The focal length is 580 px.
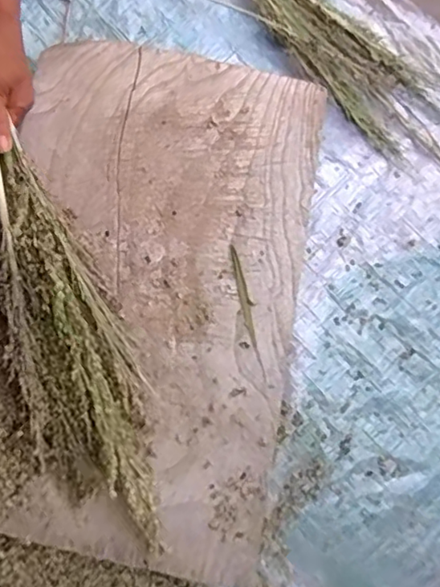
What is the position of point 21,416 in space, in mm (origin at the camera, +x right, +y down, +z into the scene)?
(-185, 111, 529)

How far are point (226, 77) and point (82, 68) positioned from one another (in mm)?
150

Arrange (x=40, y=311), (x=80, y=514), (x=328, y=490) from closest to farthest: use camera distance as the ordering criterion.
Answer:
(x=40, y=311) → (x=80, y=514) → (x=328, y=490)

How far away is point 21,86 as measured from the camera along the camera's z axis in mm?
459

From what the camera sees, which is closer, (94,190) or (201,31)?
(94,190)

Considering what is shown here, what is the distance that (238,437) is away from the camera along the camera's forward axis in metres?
0.562

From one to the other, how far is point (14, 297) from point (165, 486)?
0.222 meters

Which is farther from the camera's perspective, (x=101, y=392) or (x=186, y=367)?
(x=186, y=367)

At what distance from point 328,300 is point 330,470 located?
16.7 centimetres

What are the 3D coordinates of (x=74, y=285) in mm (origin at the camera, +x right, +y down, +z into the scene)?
(-127, -8, 488)

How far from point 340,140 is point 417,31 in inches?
6.28

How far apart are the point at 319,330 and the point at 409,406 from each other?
0.116 m

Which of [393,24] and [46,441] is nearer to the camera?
[46,441]

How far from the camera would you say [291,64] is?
625 millimetres

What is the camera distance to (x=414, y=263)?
64.9 cm

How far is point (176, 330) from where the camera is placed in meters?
0.560

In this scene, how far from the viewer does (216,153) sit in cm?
57.5

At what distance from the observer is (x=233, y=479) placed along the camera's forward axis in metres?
0.559

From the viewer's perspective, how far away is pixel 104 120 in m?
0.559

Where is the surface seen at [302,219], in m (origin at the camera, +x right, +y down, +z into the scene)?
(0.078, -0.076, 0.584)

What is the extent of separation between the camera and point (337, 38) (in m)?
0.623

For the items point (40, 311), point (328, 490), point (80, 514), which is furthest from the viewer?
point (328, 490)

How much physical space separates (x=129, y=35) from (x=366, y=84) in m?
0.266
